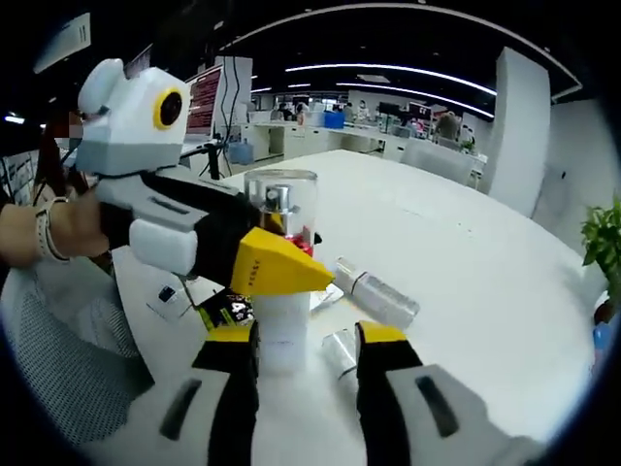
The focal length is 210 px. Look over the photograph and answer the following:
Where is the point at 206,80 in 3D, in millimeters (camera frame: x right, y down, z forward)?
(-311, -466, 436)

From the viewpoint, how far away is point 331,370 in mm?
162

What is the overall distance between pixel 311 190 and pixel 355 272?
0.17 m

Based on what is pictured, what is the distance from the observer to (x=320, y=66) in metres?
3.80

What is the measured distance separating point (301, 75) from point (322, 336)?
20.623ft

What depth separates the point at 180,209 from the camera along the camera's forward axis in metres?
0.08

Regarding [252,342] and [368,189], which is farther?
[368,189]

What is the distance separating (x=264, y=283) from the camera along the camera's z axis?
0.09m

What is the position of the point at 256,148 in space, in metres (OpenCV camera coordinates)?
(-0.954, -1.576, 3.497)

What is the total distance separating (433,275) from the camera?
273mm

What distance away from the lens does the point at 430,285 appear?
0.26 m

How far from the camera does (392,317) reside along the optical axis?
0.20m

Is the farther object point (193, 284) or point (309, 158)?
point (309, 158)

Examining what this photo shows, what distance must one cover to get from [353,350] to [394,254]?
20.2 centimetres

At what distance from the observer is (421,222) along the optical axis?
1.353ft

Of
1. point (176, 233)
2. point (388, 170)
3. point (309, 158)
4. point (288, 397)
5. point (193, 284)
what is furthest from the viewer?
point (309, 158)

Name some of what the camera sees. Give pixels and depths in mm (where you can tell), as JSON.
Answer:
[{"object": "dark packet", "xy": [228, 311], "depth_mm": 209}, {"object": "mesh chair", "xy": [68, 358]}]

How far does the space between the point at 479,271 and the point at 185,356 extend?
464mm
